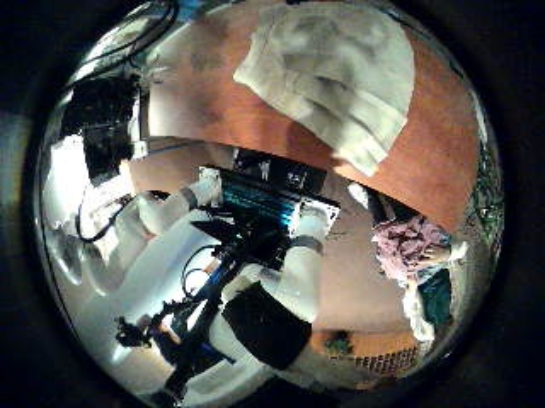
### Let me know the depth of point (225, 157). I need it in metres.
Close to 1.32 metres.

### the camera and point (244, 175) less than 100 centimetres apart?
yes

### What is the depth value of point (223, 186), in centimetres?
Roughly 53 centimetres.

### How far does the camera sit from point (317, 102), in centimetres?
22 centimetres, roughly.

